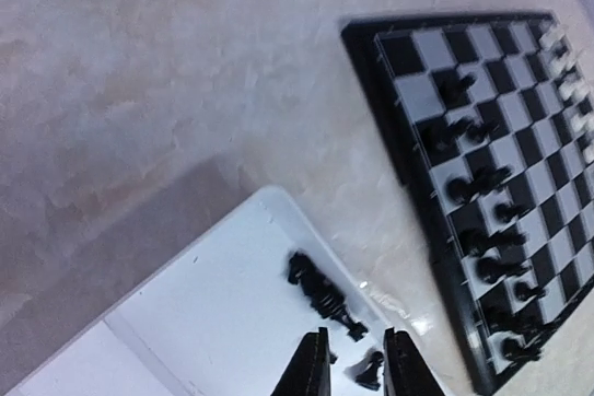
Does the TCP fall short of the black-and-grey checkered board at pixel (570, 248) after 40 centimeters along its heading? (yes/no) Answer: No.
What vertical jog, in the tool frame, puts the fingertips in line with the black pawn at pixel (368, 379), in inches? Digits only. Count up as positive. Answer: -4.8
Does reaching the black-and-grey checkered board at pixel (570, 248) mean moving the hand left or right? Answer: right
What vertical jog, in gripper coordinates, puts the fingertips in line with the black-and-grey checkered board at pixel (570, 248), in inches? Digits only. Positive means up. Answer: -4.7
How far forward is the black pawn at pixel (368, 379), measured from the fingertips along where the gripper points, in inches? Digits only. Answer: 2.5
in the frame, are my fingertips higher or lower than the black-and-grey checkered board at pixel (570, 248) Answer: Lower.
